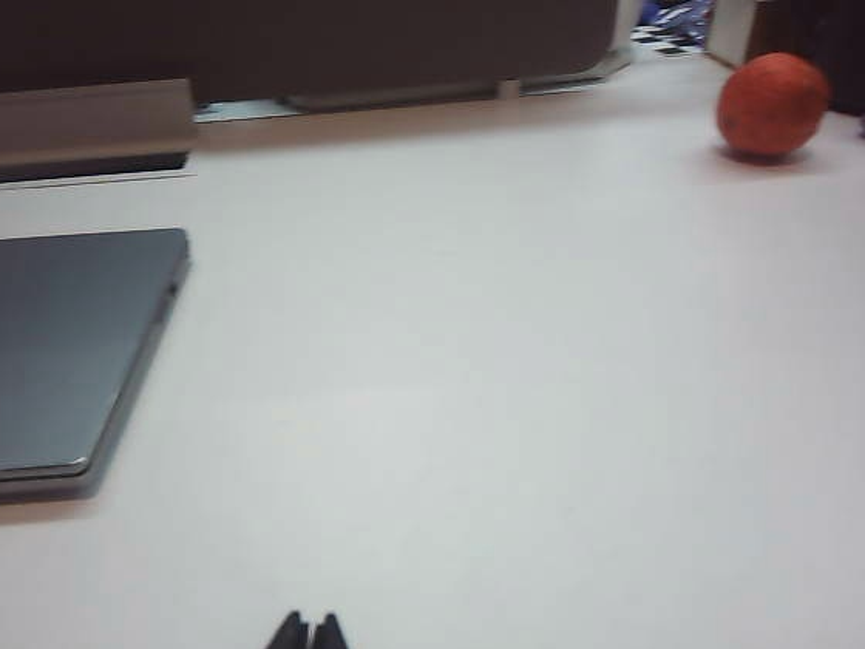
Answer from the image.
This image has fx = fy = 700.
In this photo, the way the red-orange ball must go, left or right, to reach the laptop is left.
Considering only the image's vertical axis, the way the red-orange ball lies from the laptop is up.
